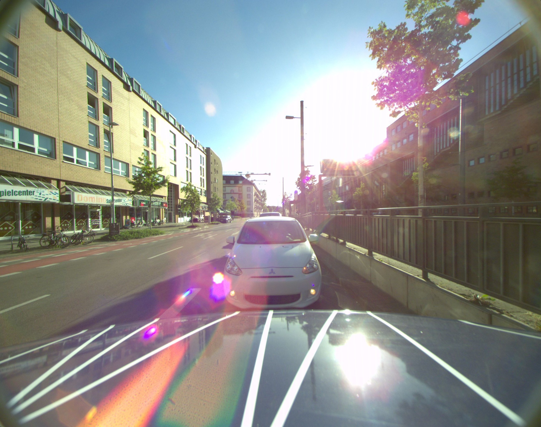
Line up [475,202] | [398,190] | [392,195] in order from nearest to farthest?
[475,202], [392,195], [398,190]

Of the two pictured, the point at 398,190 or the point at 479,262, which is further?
the point at 398,190

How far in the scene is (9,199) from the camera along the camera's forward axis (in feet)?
40.1

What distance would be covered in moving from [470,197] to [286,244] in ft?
114

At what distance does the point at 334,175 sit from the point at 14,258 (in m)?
15.3

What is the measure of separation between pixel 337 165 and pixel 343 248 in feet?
14.9

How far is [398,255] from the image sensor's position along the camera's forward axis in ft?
9.81

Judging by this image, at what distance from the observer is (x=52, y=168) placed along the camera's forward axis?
15068 mm

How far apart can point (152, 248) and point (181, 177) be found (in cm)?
2923

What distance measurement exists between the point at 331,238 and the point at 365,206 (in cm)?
4822

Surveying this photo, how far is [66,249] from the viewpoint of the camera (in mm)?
10833

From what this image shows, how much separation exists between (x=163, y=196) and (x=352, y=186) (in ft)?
184

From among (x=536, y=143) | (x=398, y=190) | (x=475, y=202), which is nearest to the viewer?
(x=536, y=143)

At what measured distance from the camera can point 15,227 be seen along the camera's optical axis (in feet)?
44.7

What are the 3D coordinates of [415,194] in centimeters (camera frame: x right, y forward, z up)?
(2712, 3575, 396)

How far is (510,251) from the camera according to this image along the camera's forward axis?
1580 mm

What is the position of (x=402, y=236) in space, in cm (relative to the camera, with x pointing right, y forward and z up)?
(199, 288, -31)

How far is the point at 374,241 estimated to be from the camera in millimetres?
3742

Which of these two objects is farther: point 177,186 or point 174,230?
point 177,186

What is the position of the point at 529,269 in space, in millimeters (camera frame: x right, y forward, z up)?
(1981, 1461, -418)

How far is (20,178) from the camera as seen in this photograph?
13.8 m

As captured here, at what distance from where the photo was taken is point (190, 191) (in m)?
27.7

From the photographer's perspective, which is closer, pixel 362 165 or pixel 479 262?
pixel 479 262
